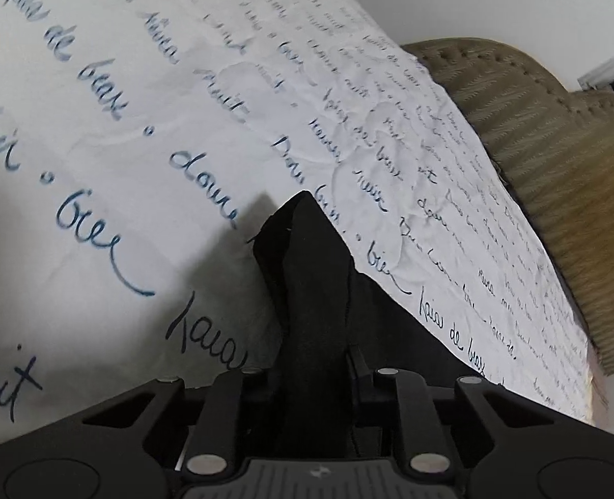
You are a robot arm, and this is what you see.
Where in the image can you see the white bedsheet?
94,126
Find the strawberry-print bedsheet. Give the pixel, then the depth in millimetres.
No strawberry-print bedsheet in view, so I can't say.
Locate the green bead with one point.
I can't spot any green bead.
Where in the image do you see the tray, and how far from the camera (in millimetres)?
The camera can't see the tray from here.
